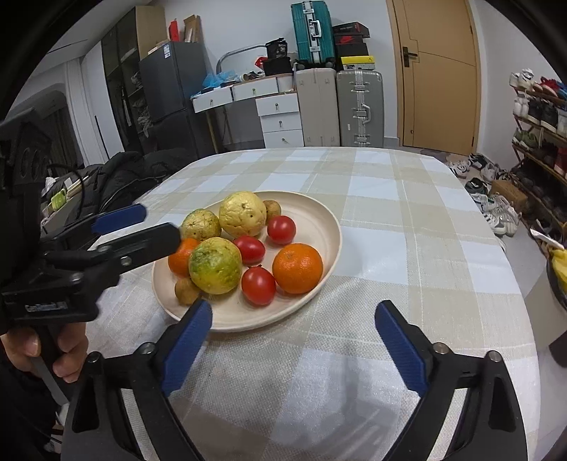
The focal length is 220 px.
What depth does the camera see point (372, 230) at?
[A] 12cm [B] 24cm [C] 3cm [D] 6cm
[B]
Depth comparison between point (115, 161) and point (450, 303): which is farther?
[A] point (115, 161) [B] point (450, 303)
[A]
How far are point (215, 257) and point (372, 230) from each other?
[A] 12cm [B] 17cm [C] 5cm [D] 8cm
[B]
